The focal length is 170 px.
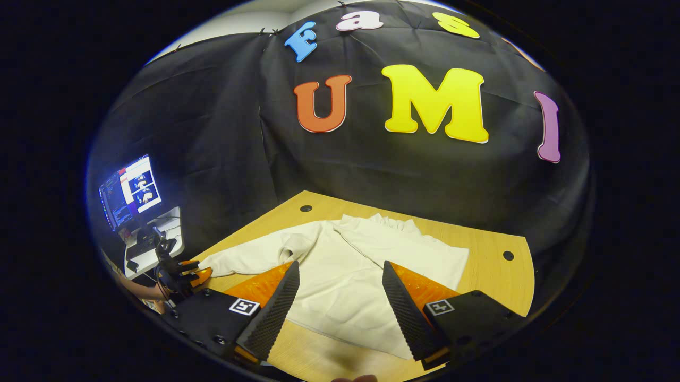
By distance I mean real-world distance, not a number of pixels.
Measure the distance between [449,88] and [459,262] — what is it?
62.1 cm

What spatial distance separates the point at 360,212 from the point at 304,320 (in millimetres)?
519

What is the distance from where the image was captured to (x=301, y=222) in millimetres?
664

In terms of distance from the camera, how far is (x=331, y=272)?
41.6cm

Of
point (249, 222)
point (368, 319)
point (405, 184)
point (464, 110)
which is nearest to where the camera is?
point (368, 319)

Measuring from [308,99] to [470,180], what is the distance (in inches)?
31.08

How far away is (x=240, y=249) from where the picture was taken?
47.7 cm

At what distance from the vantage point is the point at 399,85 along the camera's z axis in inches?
17.89

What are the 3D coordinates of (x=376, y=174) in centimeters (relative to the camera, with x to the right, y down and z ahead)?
(14.6, -9.5, 67.4)

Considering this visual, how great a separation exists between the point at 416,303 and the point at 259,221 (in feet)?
2.360

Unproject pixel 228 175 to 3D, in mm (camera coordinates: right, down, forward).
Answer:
(-665, -132, 848)

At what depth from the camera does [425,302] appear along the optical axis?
0.074 meters

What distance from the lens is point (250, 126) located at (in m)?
0.824

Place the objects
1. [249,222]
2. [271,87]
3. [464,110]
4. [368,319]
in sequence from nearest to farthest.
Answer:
1. [368,319]
2. [464,110]
3. [271,87]
4. [249,222]

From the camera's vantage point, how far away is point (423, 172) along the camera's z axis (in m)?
0.558

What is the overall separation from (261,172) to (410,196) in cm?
84.7

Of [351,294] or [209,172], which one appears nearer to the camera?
[351,294]

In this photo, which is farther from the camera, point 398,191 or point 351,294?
point 398,191

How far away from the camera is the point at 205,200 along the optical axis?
2.667 ft

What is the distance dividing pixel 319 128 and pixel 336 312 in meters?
0.780

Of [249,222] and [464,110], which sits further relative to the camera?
[249,222]

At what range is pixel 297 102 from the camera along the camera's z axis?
72.0 cm

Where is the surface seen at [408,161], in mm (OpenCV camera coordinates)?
(246, -142, 573)
